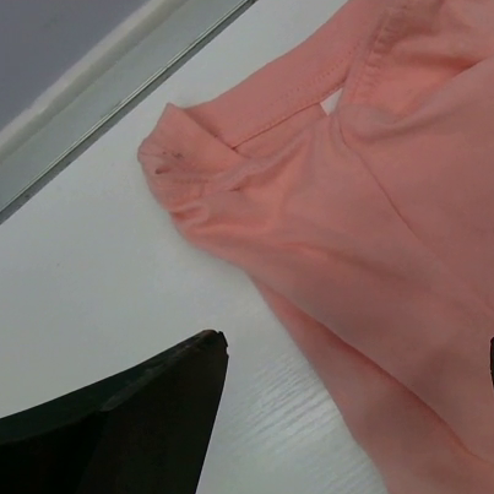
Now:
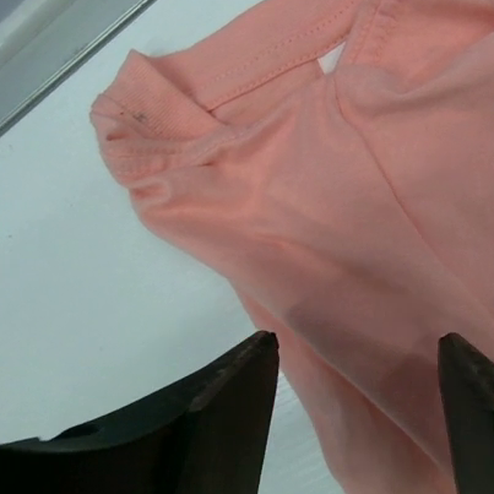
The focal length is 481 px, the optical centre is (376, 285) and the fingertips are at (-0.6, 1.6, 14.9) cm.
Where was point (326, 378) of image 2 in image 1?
[345, 359]
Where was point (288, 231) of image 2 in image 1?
[307, 238]
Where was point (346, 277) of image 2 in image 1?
[357, 272]
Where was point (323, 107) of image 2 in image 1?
[329, 138]
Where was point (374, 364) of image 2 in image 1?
[384, 343]
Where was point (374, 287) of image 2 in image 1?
[380, 281]
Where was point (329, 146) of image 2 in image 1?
[335, 171]
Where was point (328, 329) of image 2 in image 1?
[346, 315]
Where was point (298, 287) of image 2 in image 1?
[318, 283]
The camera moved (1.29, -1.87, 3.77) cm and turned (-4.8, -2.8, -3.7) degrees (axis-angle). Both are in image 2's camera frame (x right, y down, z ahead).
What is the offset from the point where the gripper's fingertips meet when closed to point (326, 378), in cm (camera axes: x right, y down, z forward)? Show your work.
In image 1: (345, 359)
Lens distortion: small
Corrected for the turn = (345, 359) rotated by (4.8, 2.8, 3.7) degrees = (365, 317)
Disparity in y = 317 - 378 = -61 px
Pixels from centre = 317 - 285 = 32 px
Depth = (focal length * move down - pixels from centre * move ahead) / disparity = (481 * (-1.87) - 32 * 3.77) / (-61) = (-899.47 - 120.64) / (-61) = -1020.11 / (-61) = 16.7 cm
Right of the camera = (x - centre x) * depth / focal length = (326 - 376) * 16.7 / 481 = -1.7 cm
Down from the camera = (y - centre y) * depth / focal length = (378 - 285) * 16.7 / 481 = 3.2 cm
From the fingertips = (right, down, depth) - fingertips = (-1.7, 3.2, 16.7) - (-0.6, 1.6, 14.9) = (-1.1, 1.6, 1.8) cm
If I closed now, would that point be between the fingertips? no
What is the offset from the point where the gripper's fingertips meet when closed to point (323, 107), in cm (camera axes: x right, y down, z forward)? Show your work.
In image 1: (329, 138)
Lens distortion: small
Corrected for the turn = (329, 138) rotated by (4.8, 2.8, 3.7) degrees = (363, 91)
Disparity in x = 363 - 323 = 40 px
Pixels from centre = 363 - 376 = -13 px
Depth = (focal length * move right - pixels from centre * move ahead) / disparity = (481 * 1.29 - (-13) * 3.77) / 40 = (620.49 - (-49.01)) / 40 = 669.5 / 40 = 16.7 cm
Right of the camera = (x - centre x) * depth / focal length = (323 - 376) * 16.7 / 481 = -1.8 cm
Down from the camera = (y - centre y) * depth / focal length = (107 - 285) * 16.7 / 481 = -6.2 cm
From the fingertips = (right, down, depth) - fingertips = (-1.8, -6.2, 16.7) - (-0.6, 1.6, 14.9) = (-1.2, -7.8, 1.8) cm
If I closed now, would that point be between the fingertips? no
